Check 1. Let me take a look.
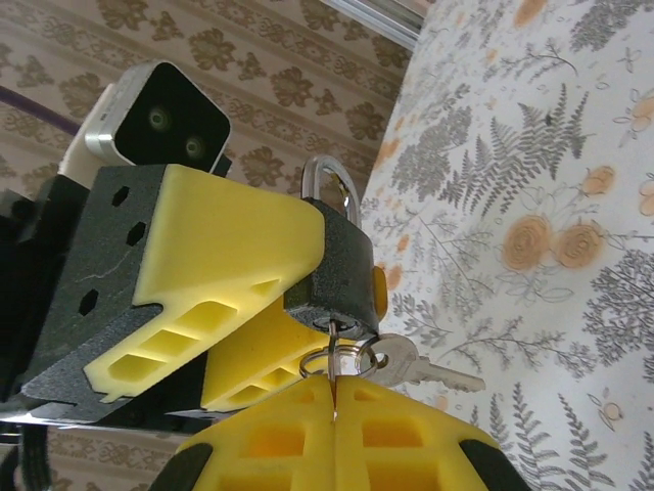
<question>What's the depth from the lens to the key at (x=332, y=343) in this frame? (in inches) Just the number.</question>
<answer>3.9</answer>
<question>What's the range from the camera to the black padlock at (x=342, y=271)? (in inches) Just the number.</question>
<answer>3.7</answer>
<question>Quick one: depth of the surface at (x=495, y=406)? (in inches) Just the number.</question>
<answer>9.6</answer>
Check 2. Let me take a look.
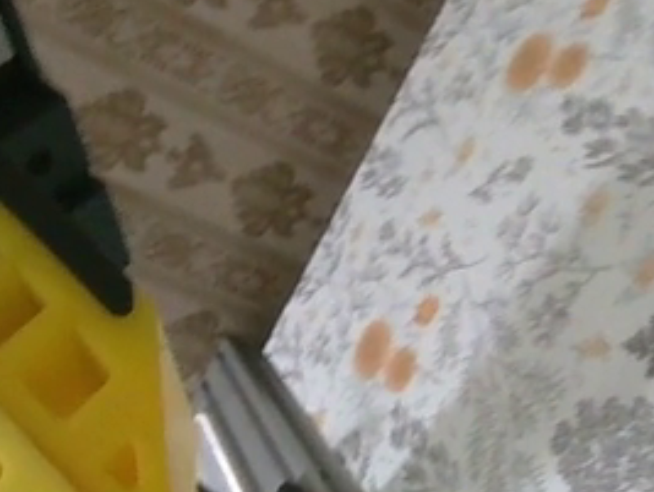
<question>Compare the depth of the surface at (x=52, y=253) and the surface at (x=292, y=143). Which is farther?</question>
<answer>surface at (x=292, y=143)</answer>
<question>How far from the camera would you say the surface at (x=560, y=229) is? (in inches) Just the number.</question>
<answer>19.7</answer>
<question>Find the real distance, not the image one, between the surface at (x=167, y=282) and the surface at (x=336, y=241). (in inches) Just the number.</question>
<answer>6.5</answer>
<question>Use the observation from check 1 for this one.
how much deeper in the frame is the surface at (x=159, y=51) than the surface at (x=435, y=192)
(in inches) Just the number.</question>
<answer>7.7</answer>
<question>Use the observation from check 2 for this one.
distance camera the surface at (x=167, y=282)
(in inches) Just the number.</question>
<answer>31.3</answer>
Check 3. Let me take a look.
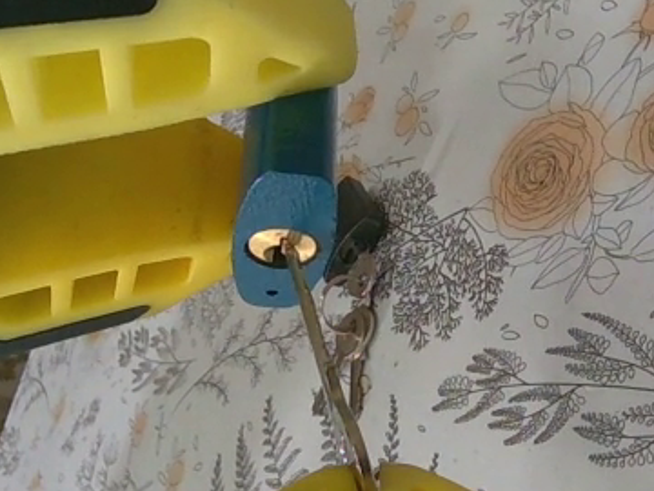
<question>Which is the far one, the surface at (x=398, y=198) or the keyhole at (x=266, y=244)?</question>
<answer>surface at (x=398, y=198)</answer>
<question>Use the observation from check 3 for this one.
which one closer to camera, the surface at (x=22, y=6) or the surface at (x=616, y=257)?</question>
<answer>surface at (x=22, y=6)</answer>
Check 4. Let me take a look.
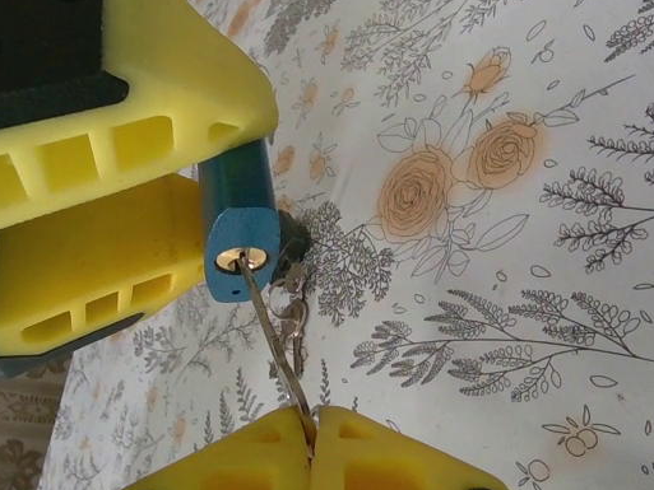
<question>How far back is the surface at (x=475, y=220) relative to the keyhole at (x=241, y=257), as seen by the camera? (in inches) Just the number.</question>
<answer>3.3</answer>
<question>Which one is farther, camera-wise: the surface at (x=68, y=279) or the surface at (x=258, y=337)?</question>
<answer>surface at (x=258, y=337)</answer>
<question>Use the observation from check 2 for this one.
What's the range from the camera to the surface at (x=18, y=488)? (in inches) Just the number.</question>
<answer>4.7</answer>
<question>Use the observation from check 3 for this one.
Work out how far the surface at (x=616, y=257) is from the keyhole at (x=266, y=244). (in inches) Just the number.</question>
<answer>4.2</answer>
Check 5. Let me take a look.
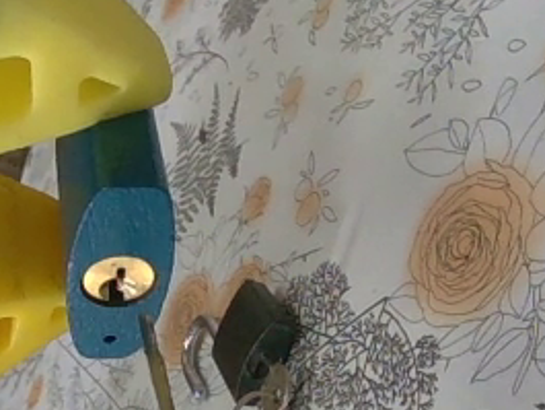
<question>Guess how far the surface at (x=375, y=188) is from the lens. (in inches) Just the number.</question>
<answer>9.8</answer>
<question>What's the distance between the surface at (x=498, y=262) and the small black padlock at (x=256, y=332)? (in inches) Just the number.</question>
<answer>3.3</answer>
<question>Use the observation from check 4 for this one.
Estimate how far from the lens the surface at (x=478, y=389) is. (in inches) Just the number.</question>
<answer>6.4</answer>
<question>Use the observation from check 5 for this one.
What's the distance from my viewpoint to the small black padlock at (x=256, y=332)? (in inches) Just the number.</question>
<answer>9.8</answer>
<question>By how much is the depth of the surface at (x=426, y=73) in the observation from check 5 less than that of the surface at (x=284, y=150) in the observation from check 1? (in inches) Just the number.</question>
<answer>16.3</answer>
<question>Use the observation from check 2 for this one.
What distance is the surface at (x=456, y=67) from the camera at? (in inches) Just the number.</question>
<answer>25.9</answer>
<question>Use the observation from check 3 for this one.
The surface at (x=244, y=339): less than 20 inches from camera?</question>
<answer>yes</answer>
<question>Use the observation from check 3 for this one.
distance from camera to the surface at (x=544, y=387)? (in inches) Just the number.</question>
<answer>7.0</answer>
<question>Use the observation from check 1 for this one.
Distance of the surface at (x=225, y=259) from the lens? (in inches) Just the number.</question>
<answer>3.2</answer>
